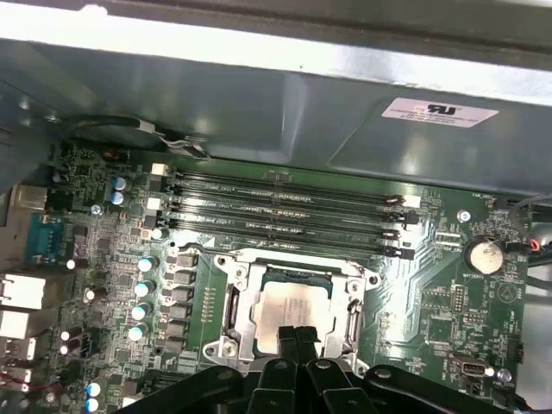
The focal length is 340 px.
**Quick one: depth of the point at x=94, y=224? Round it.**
Close to 0.21 m.

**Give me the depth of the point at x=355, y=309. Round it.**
0.20 m or so.

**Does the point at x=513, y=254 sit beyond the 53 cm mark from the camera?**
No

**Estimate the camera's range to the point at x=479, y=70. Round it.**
Roughly 0.07 m from the viewpoint.

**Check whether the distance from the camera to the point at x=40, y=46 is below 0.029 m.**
No

